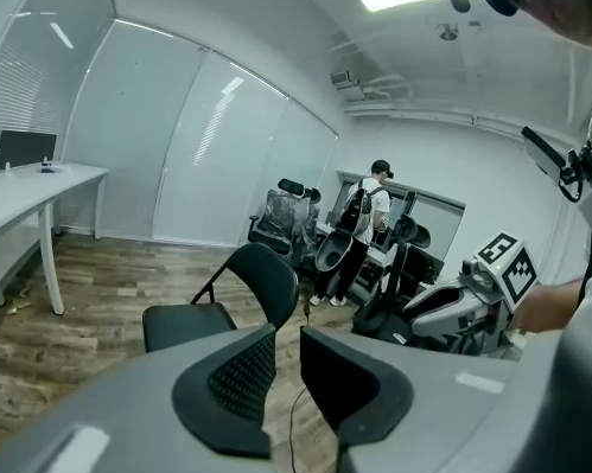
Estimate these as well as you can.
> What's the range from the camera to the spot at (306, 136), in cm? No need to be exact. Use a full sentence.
The distance from the camera to the spot at (306, 136) comes out to 251cm.
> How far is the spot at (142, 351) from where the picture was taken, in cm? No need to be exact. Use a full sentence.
The spot at (142, 351) has a depth from the camera of 67cm.
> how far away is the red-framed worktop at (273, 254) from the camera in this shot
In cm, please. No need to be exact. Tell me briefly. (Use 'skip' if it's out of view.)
skip
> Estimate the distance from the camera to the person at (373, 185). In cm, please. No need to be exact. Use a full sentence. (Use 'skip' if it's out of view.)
In camera coordinates, the person at (373, 185) has a depth of 177cm.
